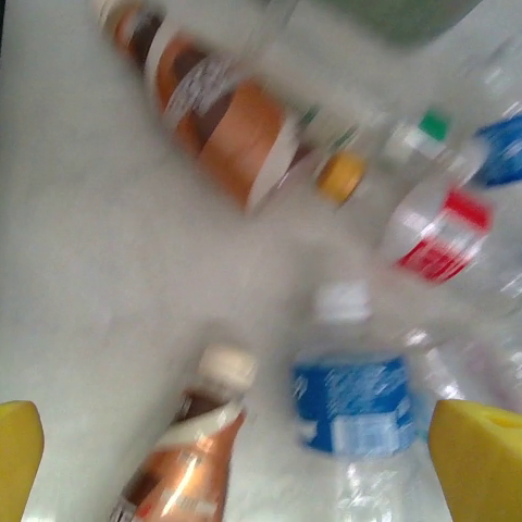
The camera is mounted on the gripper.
### If the image were flipped only top to bottom, which side of the brown Nescafe bottle near x=241, y=135 would the red-and-white label near x=451, y=244 be on, right or left?
[1] right
[2] left
[1]

### If the red-and-white label near x=451, y=244 tows the brown Nescafe bottle near x=241, y=135 behind it, which way is the pair heading in the image, right or left?
[1] right
[2] left
[1]

